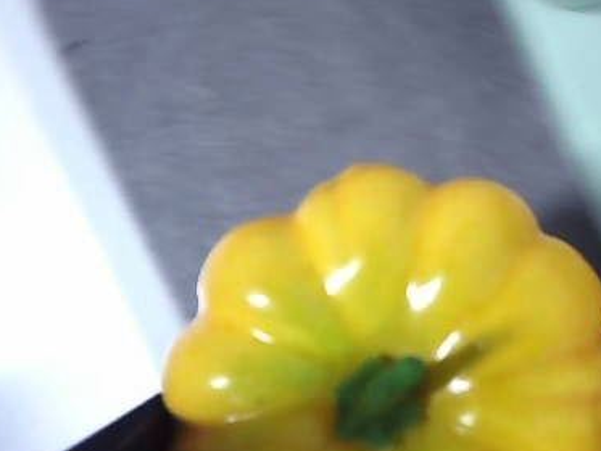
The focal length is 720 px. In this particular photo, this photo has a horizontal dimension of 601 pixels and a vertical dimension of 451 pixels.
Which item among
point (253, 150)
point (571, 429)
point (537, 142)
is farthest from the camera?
point (253, 150)

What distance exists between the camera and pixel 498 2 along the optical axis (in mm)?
237

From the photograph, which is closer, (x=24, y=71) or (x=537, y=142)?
(x=537, y=142)

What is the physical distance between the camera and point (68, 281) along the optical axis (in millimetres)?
284

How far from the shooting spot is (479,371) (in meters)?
0.099

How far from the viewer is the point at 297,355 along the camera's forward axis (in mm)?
103

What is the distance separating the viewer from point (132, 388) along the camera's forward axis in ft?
0.915

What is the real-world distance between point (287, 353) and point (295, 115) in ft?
0.540

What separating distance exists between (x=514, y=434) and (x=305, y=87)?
181 mm

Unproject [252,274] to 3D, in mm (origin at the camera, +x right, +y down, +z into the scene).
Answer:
(-7, 7, 108)

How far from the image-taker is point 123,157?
0.906 ft

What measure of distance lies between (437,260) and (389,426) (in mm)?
24

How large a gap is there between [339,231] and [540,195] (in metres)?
0.149

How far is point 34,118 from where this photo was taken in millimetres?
285

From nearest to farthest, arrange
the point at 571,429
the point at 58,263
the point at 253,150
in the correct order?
the point at 571,429, the point at 253,150, the point at 58,263

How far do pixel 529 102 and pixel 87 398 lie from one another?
0.635 feet

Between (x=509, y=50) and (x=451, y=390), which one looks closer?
(x=451, y=390)

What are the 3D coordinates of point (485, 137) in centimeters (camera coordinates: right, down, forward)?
(6.2, -3.0, 23.9)

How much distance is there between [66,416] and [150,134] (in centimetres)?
11.1

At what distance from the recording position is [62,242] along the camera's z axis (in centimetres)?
28.4

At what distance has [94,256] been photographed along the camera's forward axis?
0.921 ft

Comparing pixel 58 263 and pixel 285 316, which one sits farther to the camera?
pixel 58 263

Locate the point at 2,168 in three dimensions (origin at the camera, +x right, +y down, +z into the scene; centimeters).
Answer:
(-11.0, -2.1, 29.0)
